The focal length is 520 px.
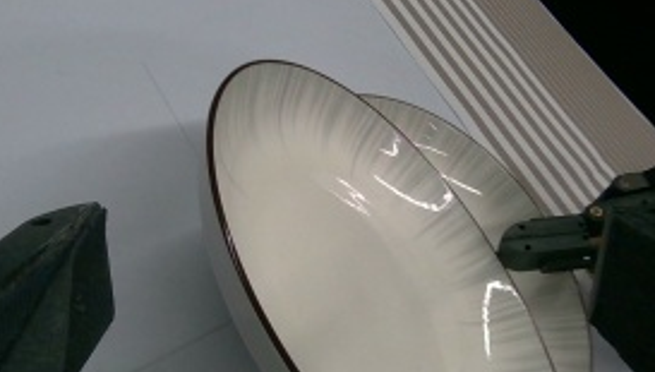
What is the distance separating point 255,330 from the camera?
0.115 meters

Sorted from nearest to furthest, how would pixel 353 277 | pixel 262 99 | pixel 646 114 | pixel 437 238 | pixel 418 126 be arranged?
pixel 262 99, pixel 353 277, pixel 437 238, pixel 418 126, pixel 646 114

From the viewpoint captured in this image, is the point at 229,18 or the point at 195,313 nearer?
the point at 195,313

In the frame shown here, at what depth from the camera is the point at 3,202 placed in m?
0.189

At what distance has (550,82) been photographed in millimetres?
501

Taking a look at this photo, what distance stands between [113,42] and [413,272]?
0.620 ft

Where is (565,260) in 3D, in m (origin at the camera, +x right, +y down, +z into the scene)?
(0.112, 0.035, 0.250)

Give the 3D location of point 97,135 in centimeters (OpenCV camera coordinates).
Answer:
(-10.2, -2.2, 22.7)

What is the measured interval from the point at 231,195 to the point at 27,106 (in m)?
0.105

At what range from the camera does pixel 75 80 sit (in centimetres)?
23.6

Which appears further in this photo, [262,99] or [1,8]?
[1,8]

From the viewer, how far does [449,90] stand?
1.320ft

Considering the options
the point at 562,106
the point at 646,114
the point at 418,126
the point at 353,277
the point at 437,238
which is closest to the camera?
the point at 353,277

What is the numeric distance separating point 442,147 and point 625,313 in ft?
0.706

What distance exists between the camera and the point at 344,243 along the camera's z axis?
0.790 feet

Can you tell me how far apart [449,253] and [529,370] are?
0.063m

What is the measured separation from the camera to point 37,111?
217 mm

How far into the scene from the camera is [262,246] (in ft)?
0.668

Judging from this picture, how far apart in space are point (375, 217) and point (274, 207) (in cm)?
6.2

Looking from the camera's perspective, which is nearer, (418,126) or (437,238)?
(437,238)

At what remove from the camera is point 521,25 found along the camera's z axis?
0.544 metres

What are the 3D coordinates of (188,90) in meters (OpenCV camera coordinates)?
(-0.073, -0.050, 0.269)

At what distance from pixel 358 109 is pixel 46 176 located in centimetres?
14.0
